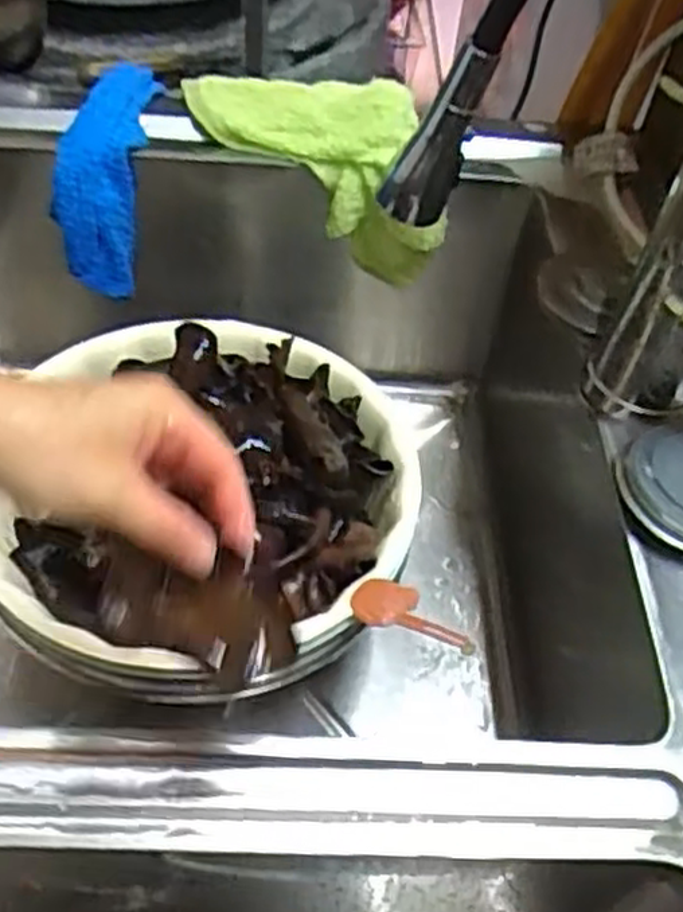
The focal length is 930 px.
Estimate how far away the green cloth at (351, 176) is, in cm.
73.5
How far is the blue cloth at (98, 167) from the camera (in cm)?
73.3
